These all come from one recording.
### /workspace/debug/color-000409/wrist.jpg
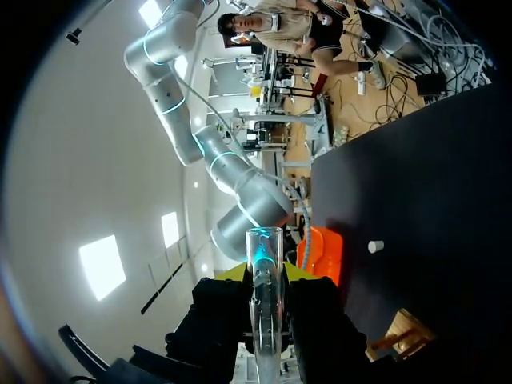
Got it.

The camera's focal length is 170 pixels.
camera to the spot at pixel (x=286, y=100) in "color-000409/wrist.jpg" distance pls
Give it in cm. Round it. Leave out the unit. 409
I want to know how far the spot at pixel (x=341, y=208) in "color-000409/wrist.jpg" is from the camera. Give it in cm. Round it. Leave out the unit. 42
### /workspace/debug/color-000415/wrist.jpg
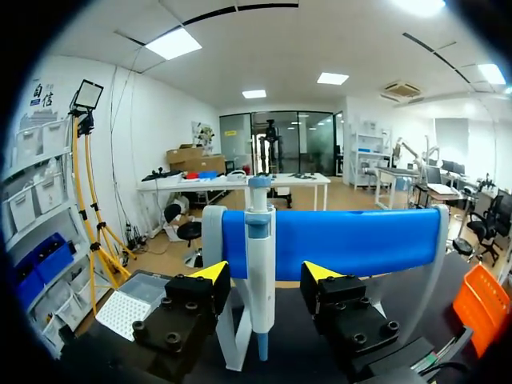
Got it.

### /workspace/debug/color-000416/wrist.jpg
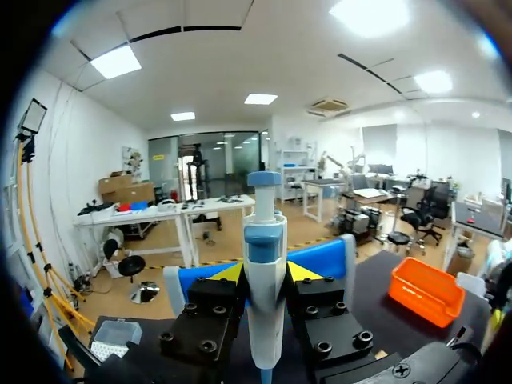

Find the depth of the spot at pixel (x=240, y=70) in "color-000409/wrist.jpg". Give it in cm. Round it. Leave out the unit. 461
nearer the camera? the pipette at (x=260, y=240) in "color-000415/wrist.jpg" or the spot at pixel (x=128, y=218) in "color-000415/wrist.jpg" pipette at (x=260, y=240) in "color-000415/wrist.jpg"
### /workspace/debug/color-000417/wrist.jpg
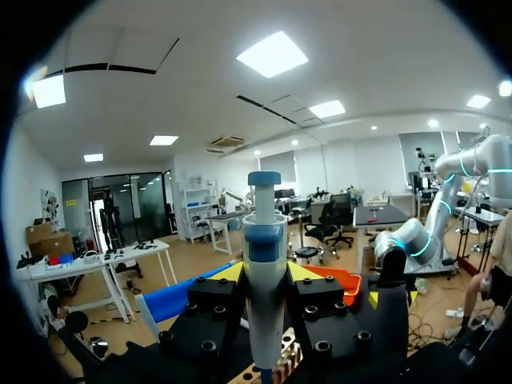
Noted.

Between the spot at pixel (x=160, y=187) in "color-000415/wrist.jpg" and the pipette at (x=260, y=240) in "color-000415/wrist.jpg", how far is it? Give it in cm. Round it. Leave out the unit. 203
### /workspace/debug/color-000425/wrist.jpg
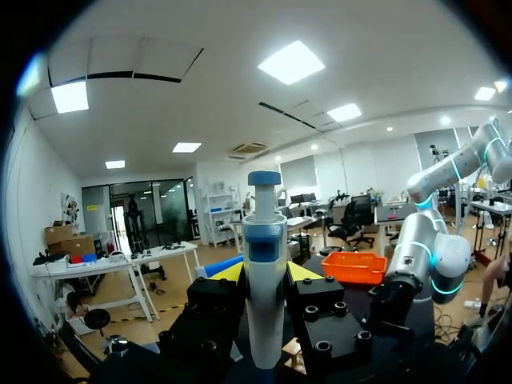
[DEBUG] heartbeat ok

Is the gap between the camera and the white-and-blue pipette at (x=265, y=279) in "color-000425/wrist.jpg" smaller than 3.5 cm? no
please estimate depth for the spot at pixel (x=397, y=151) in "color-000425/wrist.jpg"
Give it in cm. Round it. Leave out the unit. 371
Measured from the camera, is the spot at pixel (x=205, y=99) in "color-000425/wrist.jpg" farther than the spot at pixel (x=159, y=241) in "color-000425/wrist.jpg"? no
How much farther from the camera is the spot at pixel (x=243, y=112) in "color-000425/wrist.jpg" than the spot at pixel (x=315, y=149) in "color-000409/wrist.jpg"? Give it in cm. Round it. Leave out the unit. 36
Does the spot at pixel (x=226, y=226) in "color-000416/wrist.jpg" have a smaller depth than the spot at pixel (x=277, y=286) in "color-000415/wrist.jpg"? no
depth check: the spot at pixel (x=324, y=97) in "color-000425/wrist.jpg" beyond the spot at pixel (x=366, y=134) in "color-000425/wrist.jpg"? no
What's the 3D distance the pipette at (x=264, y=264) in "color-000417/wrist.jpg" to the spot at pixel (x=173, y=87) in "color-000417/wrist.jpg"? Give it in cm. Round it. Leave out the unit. 237
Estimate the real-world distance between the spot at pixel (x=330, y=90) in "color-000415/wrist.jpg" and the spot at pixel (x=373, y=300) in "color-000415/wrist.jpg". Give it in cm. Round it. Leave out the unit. 466
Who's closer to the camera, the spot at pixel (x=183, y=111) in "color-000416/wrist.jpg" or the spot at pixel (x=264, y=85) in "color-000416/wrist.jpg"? spot at pixel (x=264, y=85) in "color-000416/wrist.jpg"
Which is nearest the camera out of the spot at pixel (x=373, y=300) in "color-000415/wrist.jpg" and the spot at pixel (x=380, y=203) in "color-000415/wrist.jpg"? spot at pixel (x=373, y=300) in "color-000415/wrist.jpg"
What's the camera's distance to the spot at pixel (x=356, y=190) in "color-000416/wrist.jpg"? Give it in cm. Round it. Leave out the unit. 203
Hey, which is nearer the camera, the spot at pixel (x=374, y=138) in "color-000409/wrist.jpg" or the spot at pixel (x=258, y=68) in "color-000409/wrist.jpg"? spot at pixel (x=374, y=138) in "color-000409/wrist.jpg"
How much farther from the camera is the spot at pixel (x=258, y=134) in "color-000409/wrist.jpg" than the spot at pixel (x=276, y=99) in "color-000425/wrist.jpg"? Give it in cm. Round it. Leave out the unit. 240
